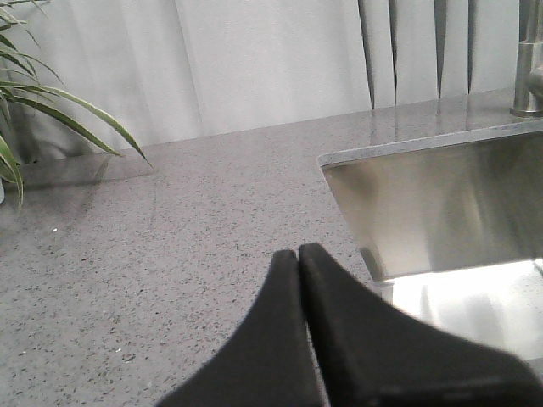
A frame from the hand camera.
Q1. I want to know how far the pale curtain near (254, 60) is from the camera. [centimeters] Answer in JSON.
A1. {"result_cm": 64.7}

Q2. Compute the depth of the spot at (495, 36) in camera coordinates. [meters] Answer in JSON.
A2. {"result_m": 0.659}

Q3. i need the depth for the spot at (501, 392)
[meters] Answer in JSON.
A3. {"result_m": 0.047}

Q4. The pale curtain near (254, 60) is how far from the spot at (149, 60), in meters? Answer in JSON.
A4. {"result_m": 0.159}

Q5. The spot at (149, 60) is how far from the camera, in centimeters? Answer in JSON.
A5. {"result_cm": 62.6}

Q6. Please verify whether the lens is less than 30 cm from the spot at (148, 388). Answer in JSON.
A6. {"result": true}

